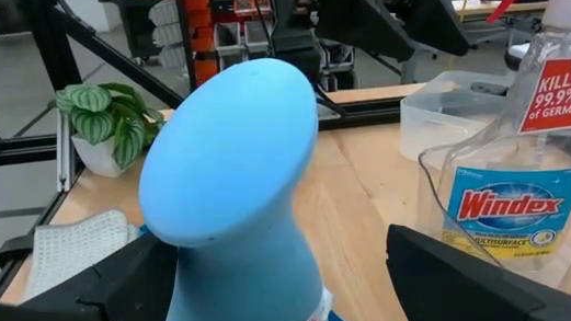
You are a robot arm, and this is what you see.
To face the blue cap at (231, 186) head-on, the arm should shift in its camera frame up.
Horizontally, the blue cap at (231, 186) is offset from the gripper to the left.
